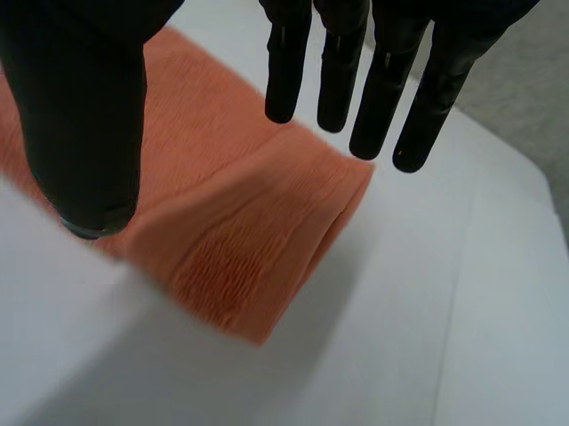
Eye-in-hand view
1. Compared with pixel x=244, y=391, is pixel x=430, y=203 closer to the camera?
No
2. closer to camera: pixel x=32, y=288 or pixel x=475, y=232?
Pixel x=32, y=288
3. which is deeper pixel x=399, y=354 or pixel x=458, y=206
Pixel x=458, y=206
